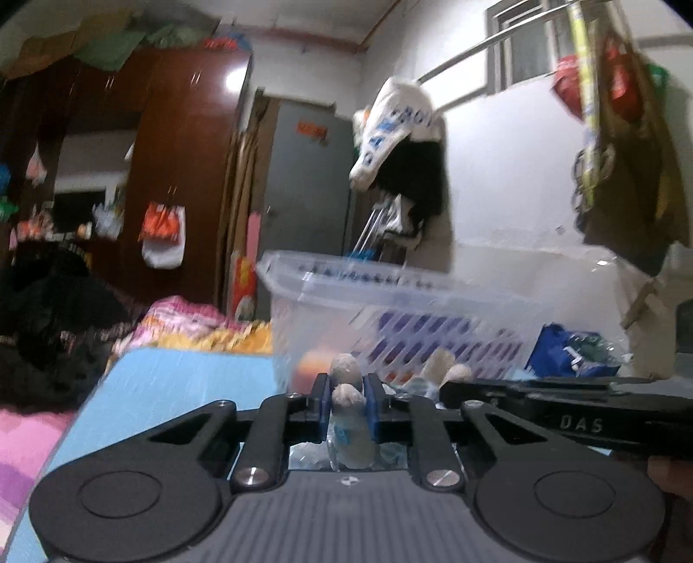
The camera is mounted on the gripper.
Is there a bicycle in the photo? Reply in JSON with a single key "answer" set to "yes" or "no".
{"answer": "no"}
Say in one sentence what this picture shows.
A black gripper reaches over a light blue surface towards a pale plastic basket in a cluttered room.
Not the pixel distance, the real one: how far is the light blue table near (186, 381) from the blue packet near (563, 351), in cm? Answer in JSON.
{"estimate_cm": 80}
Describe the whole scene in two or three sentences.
A black gripper is in the foreground, with a translucent plastic basket with slotted sides on a light blue surface beyond it. Behind are a tall brown wardrobe with things piled on top, a grey door and white walls with bags and clothes hanging up. Dark and colourful fabrics lie heaped on the left.
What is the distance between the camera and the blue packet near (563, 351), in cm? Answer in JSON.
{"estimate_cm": 67}
